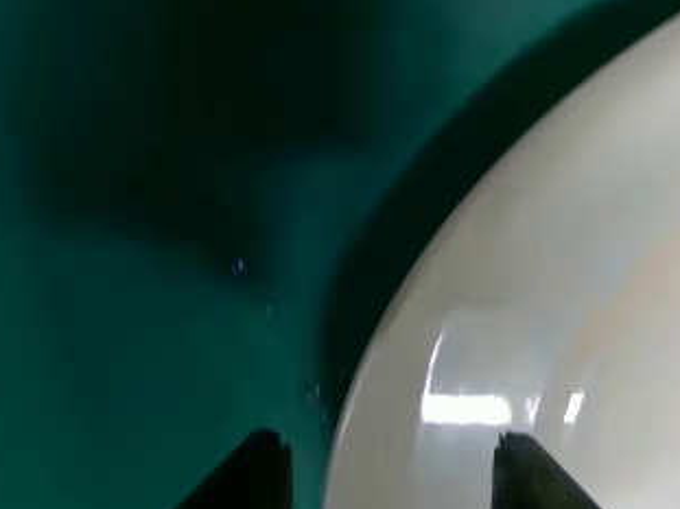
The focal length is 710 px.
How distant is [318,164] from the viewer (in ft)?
0.353

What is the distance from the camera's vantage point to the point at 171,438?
129 mm

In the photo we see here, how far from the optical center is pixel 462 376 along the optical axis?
11.7 centimetres

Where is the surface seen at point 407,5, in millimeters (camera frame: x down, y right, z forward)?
(-35, 10, 98)

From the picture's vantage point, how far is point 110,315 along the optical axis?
119 millimetres

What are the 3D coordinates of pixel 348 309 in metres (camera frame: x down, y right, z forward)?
(0.009, 0.002, 0.118)

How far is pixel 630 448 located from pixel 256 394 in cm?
6.7

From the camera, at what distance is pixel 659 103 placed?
101mm

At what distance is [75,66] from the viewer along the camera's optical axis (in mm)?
102

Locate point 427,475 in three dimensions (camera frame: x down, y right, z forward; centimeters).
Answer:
(3.7, 1.5, 12.2)

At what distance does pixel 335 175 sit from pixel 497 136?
2.5 cm

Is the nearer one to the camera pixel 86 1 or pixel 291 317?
pixel 86 1

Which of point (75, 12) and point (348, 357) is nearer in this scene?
point (75, 12)

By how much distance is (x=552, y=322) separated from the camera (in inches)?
4.51

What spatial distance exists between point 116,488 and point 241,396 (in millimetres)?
31

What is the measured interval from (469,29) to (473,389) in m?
0.058

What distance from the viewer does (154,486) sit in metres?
0.134

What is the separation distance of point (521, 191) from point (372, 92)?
27 millimetres

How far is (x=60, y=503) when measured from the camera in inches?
5.34

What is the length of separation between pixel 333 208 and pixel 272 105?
0.060ft
